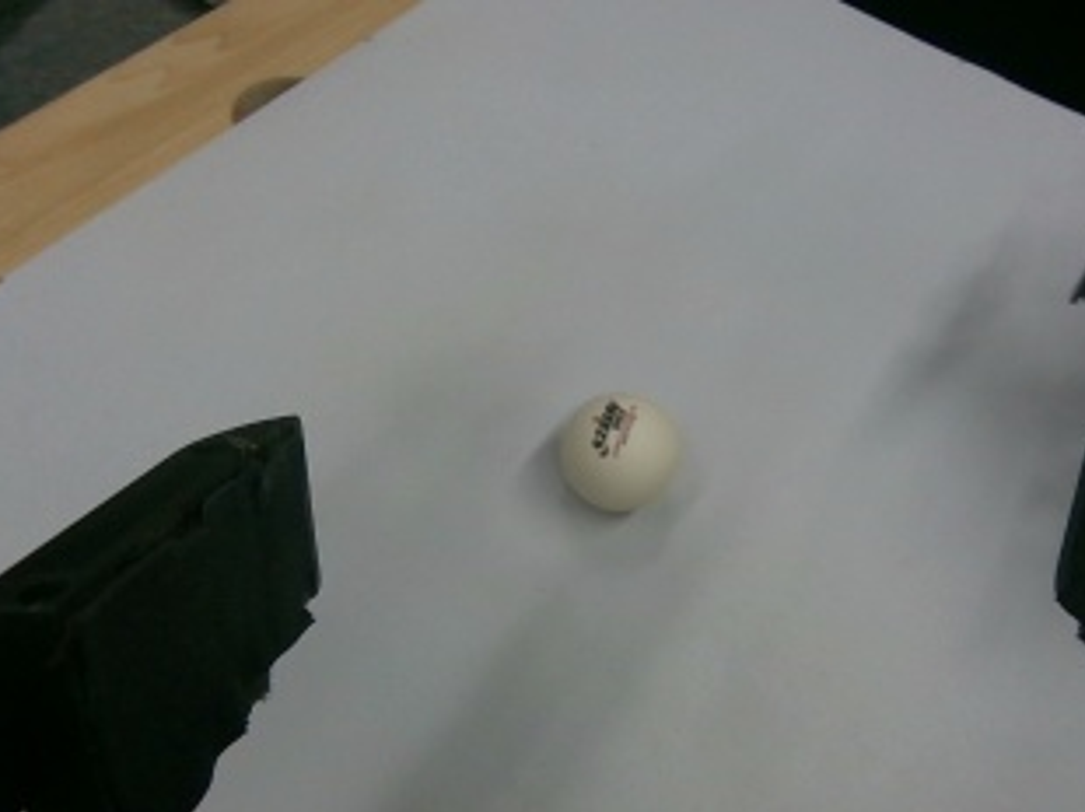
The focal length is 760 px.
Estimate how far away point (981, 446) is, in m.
0.297
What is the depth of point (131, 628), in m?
0.061
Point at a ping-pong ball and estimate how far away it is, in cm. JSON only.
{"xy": [617, 442], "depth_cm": 23.9}
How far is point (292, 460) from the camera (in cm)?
8.3
